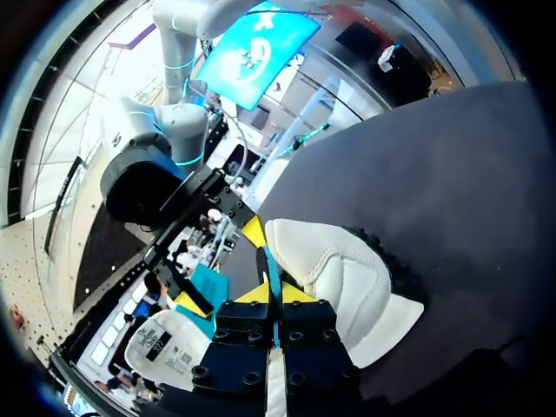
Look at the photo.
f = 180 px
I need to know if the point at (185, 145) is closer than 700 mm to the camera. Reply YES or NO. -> YES
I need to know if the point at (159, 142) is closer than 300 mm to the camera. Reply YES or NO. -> YES
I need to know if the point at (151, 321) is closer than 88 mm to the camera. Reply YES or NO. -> NO
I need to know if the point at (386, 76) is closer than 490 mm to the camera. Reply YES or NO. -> NO
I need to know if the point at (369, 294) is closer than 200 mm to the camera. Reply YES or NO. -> YES
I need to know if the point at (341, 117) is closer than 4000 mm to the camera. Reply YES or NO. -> YES
